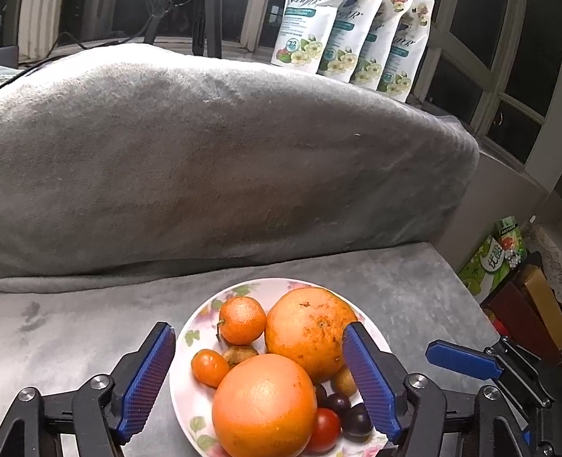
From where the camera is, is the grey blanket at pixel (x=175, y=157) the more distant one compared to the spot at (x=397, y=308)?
No.
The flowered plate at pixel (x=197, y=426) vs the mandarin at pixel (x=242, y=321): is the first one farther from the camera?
No.
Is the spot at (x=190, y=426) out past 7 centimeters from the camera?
Yes.
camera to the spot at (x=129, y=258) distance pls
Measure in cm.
Approx. 22.2 centimeters.
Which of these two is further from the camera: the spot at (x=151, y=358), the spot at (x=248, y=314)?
The spot at (x=248, y=314).
